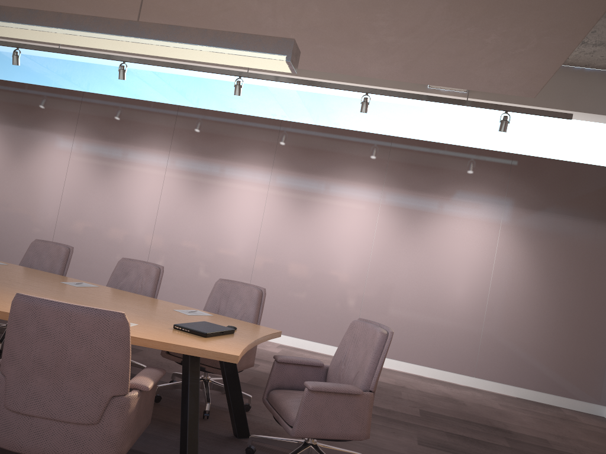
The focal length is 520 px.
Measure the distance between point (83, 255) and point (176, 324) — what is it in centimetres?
537

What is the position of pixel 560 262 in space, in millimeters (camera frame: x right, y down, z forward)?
(3220, 448, 6572)

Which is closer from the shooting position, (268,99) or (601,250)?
(601,250)

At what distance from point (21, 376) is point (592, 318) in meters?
6.42

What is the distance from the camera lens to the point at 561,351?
649 cm

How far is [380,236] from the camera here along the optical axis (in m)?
6.98

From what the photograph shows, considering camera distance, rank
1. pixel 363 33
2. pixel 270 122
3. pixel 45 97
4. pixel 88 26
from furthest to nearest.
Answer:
1. pixel 45 97
2. pixel 270 122
3. pixel 363 33
4. pixel 88 26

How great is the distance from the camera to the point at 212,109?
7878 mm

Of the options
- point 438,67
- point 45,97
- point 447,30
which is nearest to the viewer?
point 447,30

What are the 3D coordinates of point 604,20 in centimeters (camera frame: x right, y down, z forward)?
(315, -216, 549)

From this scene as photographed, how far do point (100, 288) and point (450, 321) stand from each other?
4.47 metres

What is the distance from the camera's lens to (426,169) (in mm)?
6941

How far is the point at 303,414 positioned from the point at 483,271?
14.9 feet

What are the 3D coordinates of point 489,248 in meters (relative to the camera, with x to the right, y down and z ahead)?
(2.39, 0.28, 6.73)

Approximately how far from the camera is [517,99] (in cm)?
681

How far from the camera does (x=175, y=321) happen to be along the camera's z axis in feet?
10.5

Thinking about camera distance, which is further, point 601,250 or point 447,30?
point 601,250

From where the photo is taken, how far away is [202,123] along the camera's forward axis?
24.7ft

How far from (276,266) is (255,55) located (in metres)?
4.37

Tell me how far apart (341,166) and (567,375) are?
387 centimetres

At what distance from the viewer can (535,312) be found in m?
6.58

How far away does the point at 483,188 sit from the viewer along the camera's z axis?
22.3ft
